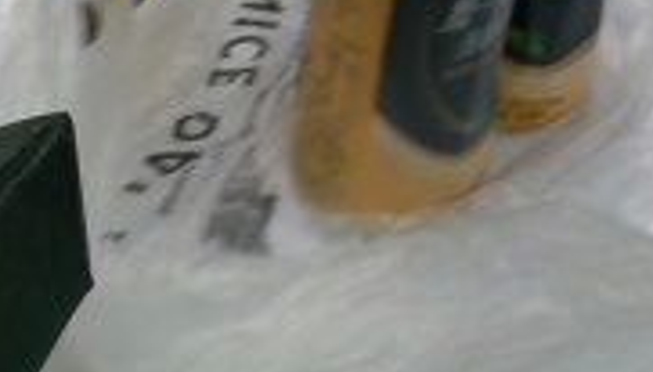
farther from lens, point [445, 160] or point [586, 186]	point [586, 186]
point [218, 258] observed depth	23 cm
point [348, 290] observed depth	22 cm
depth of point [351, 189]	22 cm
more distant of point [218, 330] / point [524, 106]	point [524, 106]
3D dist point [348, 290] to point [218, 258]	4 cm
